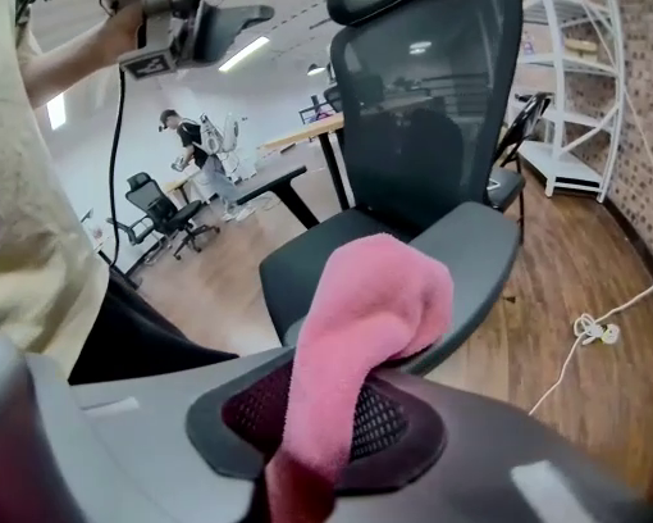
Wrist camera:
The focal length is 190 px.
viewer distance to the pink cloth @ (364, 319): 7.9 centimetres.
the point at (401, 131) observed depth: 35.9 centimetres.
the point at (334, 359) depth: 7.2 centimetres.
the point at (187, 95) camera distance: 248.8 centimetres.
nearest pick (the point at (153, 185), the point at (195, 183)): The point at (153, 185).
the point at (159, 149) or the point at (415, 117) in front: The point at (415, 117).
